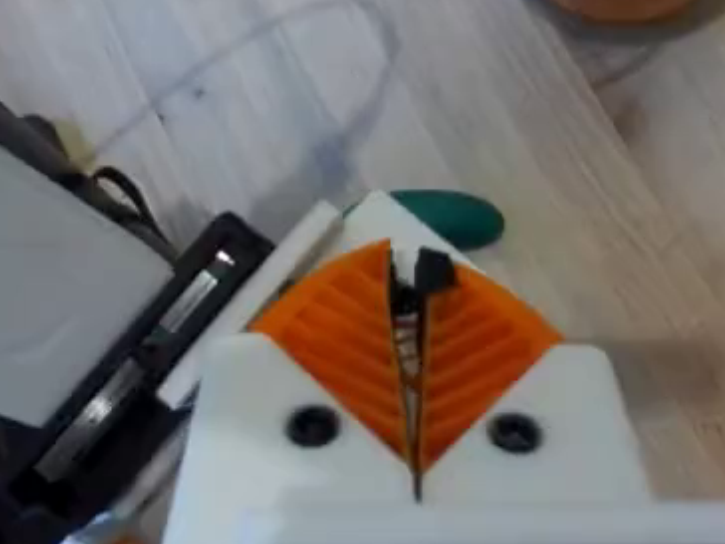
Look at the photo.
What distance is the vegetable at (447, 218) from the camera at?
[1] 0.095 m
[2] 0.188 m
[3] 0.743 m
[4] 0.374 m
[4] 0.374 m
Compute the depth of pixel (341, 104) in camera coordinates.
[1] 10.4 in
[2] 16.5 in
[2] 16.5 in
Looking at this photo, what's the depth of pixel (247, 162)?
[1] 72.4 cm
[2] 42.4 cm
[2] 42.4 cm
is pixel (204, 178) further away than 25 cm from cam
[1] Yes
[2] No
[1] Yes
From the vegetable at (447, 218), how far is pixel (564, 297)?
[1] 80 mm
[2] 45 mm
[1] 80 mm
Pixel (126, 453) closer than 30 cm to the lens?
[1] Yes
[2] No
[1] Yes
